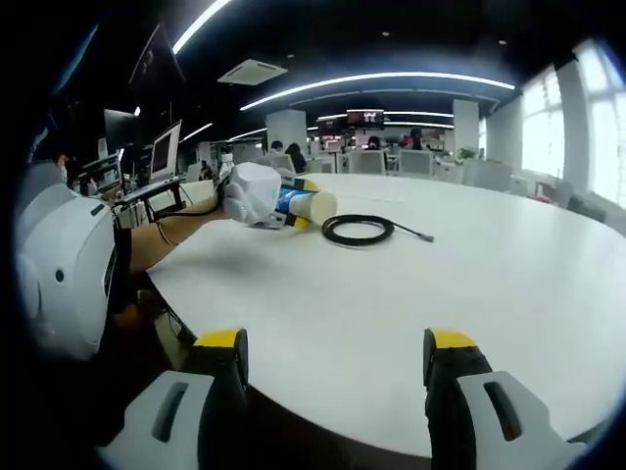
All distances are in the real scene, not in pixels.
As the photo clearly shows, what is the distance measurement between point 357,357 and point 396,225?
11.57 inches

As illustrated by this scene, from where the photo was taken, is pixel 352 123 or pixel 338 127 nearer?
pixel 352 123

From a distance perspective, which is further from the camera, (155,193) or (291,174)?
(155,193)

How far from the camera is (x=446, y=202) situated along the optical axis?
56.1 centimetres

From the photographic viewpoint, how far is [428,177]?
2.315 m

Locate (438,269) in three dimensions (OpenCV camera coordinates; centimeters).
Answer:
(17.4, 4.8, 24.9)

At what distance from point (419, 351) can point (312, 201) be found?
0.310 metres

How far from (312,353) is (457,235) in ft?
1.156

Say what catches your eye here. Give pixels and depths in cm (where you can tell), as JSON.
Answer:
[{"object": "cup", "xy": [314, 207], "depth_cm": 39.6}, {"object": "desk", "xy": [469, 285], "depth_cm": 20.5}, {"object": "cable", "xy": [358, 230]}]

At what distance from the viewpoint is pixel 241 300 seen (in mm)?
230

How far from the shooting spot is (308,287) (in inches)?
9.79

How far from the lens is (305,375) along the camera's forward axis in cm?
13.7

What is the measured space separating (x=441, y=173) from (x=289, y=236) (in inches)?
118.12

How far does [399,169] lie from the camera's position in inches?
97.48

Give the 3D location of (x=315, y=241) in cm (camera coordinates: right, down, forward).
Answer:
(0.5, 1.2, 36.6)

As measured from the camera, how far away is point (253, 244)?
0.375 m

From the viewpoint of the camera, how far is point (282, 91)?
404.1cm

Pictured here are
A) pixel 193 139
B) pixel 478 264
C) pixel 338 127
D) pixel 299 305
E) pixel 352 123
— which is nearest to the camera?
pixel 299 305
